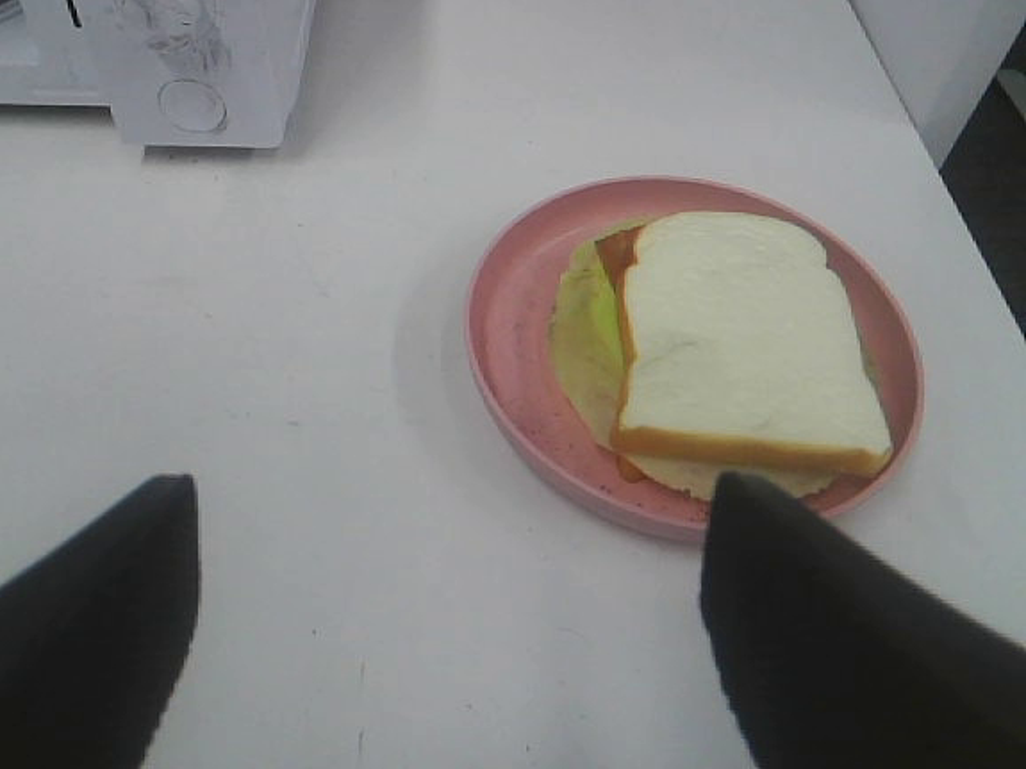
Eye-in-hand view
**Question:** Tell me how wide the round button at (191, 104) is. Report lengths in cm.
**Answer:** 3.5 centimeters.

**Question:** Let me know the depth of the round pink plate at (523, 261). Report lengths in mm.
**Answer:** 467 millimeters.

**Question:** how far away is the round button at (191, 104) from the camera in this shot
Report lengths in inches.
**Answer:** 19.6 inches.

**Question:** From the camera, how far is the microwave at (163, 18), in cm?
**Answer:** 43.7 centimeters.

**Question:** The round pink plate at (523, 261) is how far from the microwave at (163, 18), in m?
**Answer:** 0.215 meters.

